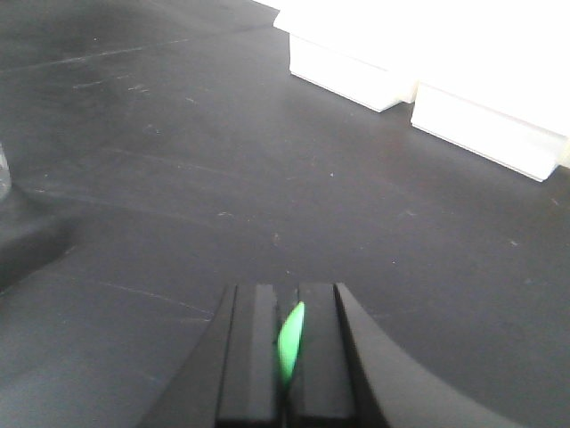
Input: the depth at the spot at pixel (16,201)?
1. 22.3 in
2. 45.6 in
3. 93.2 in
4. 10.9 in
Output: 4.
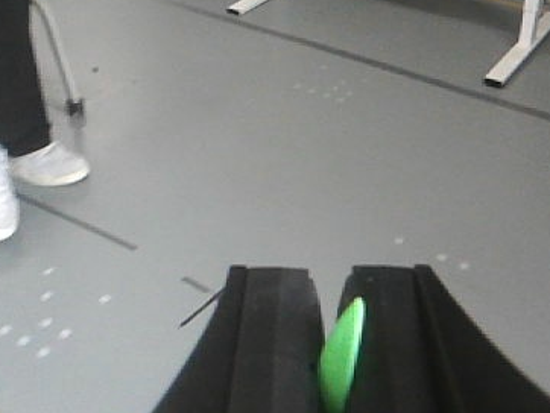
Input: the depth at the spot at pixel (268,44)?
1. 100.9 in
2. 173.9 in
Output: 1.
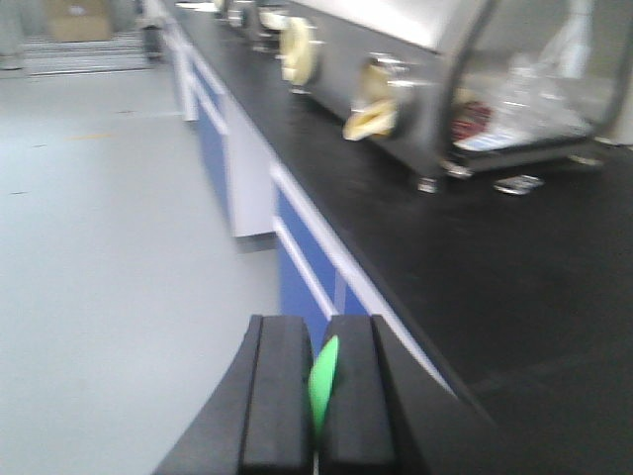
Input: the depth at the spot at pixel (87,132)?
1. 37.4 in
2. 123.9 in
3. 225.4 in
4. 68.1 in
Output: 2.
